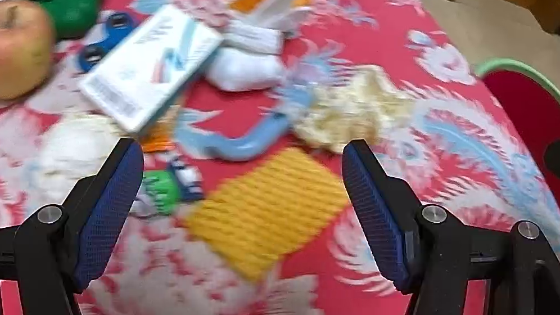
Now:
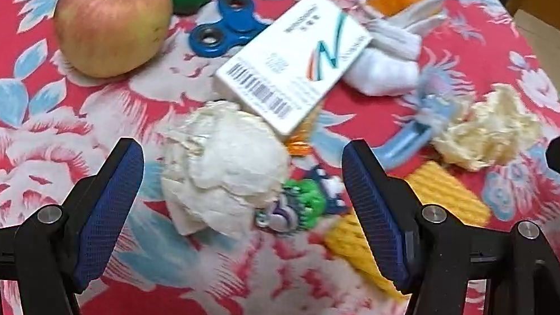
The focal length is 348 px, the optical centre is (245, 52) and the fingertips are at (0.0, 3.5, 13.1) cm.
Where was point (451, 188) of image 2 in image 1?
[307, 171]
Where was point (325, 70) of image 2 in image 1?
[170, 72]
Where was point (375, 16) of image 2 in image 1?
[234, 18]
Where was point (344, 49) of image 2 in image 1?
[191, 52]
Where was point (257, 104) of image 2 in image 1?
[110, 109]
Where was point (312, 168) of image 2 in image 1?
[171, 160]
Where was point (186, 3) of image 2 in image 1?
[72, 29]
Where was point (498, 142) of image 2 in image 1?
[358, 123]
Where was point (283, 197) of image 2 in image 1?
[142, 185]
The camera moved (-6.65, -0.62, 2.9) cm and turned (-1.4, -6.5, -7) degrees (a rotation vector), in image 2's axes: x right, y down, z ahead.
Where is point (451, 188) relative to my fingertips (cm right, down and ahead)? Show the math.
Same point in image 1: (307, 171)
Lens distortion: too large to triangulate
Depth ≈ 16.2 cm
Right of the camera ≈ 11.7 cm
Down from the camera ≈ 7.7 cm
Offset = (right, down, depth) − fingertips = (11.7, 7.7, 16.2) − (0.0, 3.5, 13.1) = (11.7, 4.2, 3.1) cm
Between the fingers? no
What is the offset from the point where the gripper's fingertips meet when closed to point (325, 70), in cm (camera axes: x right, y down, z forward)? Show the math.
Same point in image 1: (170, 72)
Lens distortion: small
Corrected for the turn = (170, 72) rotated by (1.4, 6.5, 7) degrees = (209, 56)
Shift in x = 209 − 325 = -116 px
Pixels from centre = 209 − 245 = -36 px
Depth = (focal length × move right − pixels from centre × move ahead) ÷ shift = (348 × (-6.65) − (-36) × 2.9) ÷ (-116) = (-2314.2 − (-104.4)) ÷ (-116) = -2209.8 ÷ (-116) = 19.1 cm
Right of the camera = (x − centre x) × depth ÷ focal length = (325 − 245) × 19.1 ÷ 348 = 4.4 cm
Down from the camera = (y − centre y) × depth ÷ focal length = (70 − 52) × 19.1 ÷ 348 = 1.0 cm
Offset = (right, down, depth) − fingertips = (4.4, 1.0, 19.1) − (0.0, 3.5, 13.1) = (4.4, -2.5, 6.0) cm
Between the fingers? no
